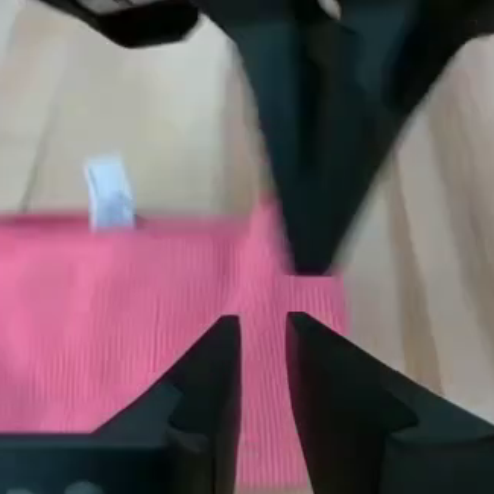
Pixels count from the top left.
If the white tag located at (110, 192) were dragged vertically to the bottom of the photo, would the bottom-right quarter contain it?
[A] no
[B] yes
A
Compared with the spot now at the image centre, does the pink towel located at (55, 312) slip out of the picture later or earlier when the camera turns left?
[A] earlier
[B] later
B
